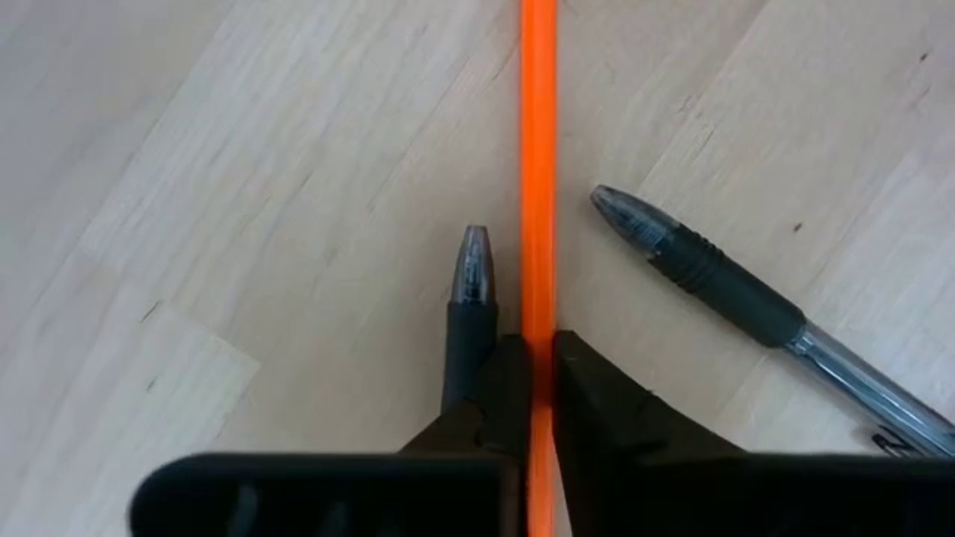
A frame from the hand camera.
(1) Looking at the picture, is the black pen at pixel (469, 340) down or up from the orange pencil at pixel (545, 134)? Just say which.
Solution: Down
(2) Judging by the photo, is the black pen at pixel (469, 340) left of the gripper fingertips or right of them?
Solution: Left
